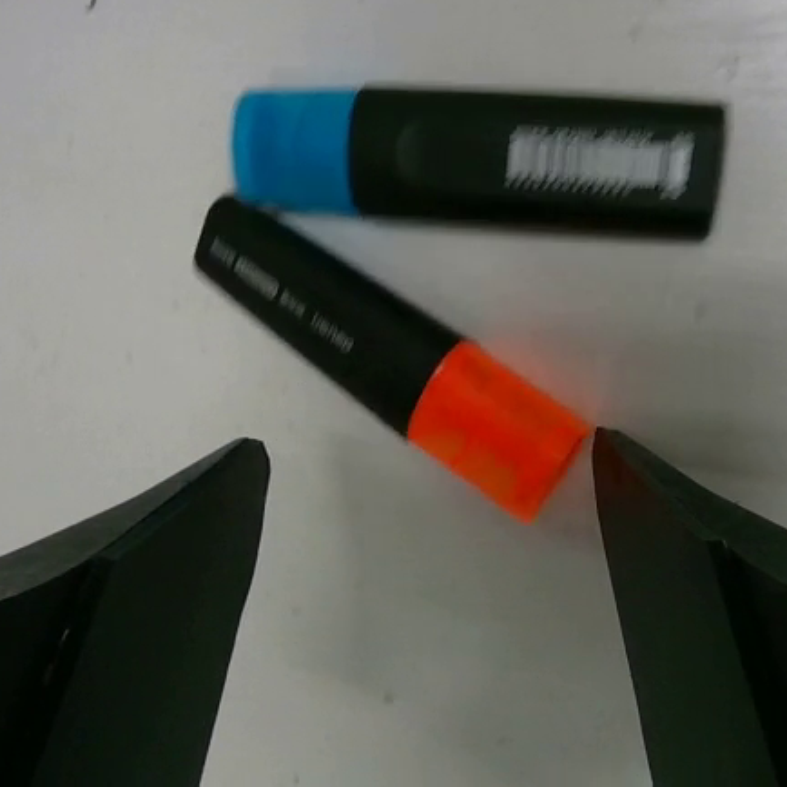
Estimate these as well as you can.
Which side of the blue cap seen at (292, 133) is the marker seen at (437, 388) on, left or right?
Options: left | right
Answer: right
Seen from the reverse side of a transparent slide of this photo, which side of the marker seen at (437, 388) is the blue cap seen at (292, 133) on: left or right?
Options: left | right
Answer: right
